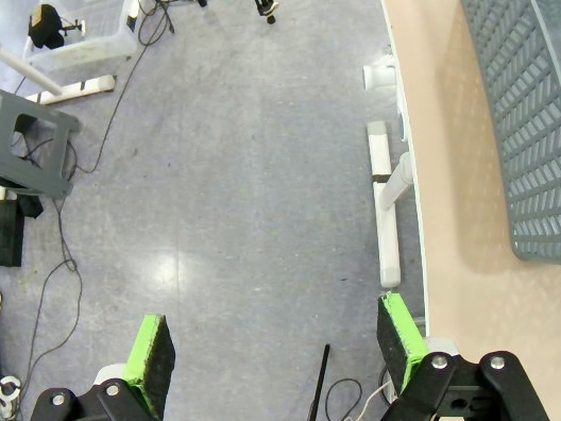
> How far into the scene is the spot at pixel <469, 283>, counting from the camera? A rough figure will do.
Roughly 1 foot
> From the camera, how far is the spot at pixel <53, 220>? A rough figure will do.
Roughly 4 feet
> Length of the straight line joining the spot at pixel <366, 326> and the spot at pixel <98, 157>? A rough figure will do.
Roughly 4 feet
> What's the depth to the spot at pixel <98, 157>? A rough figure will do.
Roughly 4 feet
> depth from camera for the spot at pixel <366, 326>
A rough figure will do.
Roughly 4 feet
